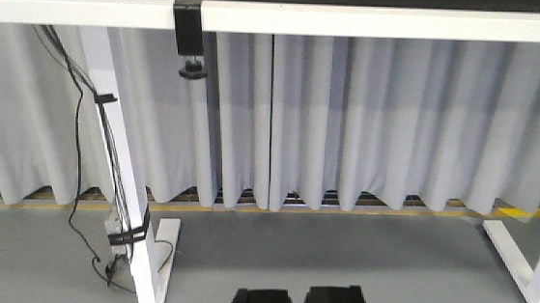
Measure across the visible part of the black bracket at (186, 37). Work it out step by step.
True size ≈ 3.0 cm
Opposite edges: (176, 38), (202, 37)
Apparent size = √((202 − 176)² + (38 − 37)²) = 26 px
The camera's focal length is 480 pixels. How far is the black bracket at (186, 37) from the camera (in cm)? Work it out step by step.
Depth = focal length × true size / apparent size = 480 × 3.0 / 26 = 55.4 cm
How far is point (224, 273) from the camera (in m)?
1.370
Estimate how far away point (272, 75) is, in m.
1.326
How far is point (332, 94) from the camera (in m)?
1.399
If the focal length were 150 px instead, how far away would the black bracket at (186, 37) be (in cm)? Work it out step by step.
Depth = focal length × true size / apparent size = 150 × 3.0 / 26 = 17.3 cm
